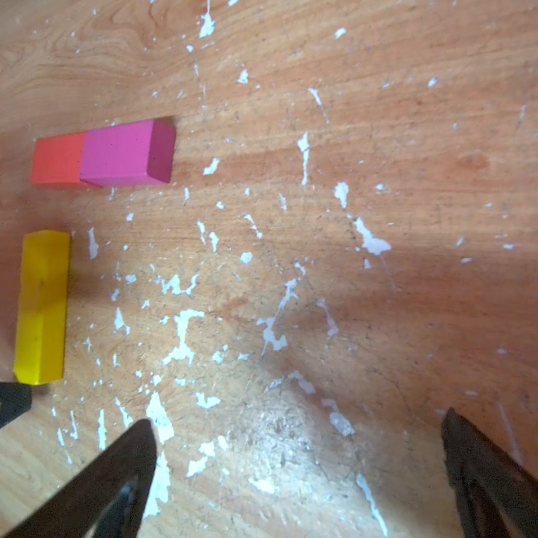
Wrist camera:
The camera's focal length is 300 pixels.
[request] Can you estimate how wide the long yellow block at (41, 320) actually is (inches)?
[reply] 1.2 inches
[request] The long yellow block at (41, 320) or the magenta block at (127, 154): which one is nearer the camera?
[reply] the magenta block
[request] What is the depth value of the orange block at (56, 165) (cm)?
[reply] 19.7 centimetres
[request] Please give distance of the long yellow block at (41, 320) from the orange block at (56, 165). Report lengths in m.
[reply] 0.094 metres
